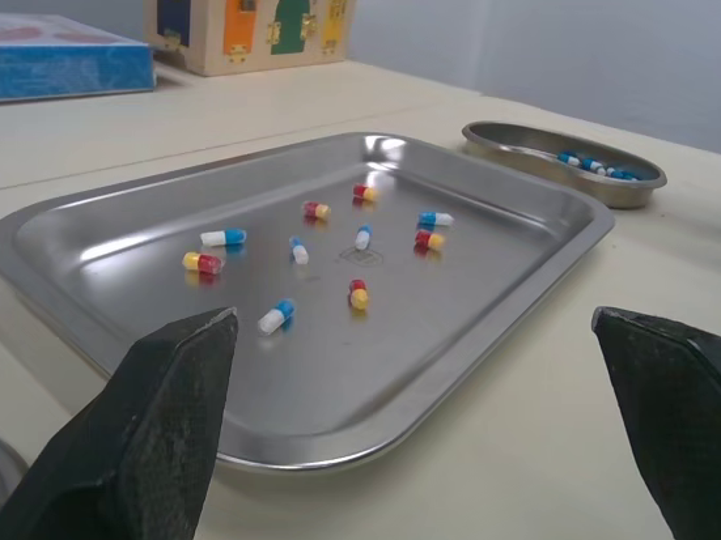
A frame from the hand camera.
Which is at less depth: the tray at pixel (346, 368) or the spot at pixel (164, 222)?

tray at pixel (346, 368)

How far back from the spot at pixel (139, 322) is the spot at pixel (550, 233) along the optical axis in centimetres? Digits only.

12.0

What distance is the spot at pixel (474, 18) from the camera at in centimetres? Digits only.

96.2

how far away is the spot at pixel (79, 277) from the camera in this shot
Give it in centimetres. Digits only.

23.9

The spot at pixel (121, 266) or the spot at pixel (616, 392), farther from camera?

spot at pixel (121, 266)

